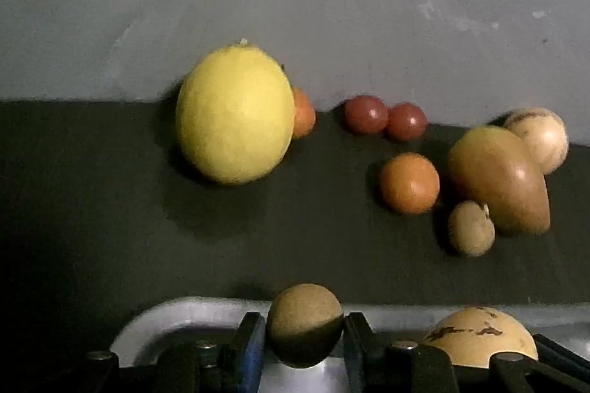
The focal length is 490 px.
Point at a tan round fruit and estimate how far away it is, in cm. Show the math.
Location: (304, 319)
Edges: (304, 283), (304, 367)
Span in the image = 367 - 283 = 84 px
Actual span ≈ 2.8 cm
Distance from the camera = focal length * actual span / span in the image = 490 * 2.8 / 84 = 16.3 cm
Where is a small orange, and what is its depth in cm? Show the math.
Location: (408, 182)
Edges: (379, 183), (439, 183)
Span in the image = 439 - 379 = 60 px
Actual span ≈ 3.1 cm
Distance from the camera = focal length * actual span / span in the image = 490 * 3.1 / 60 = 25.3 cm
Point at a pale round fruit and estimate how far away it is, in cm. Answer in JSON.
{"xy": [544, 133], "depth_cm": 30.1}
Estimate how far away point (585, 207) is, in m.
0.34
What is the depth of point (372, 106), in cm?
26.5
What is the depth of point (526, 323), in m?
0.23
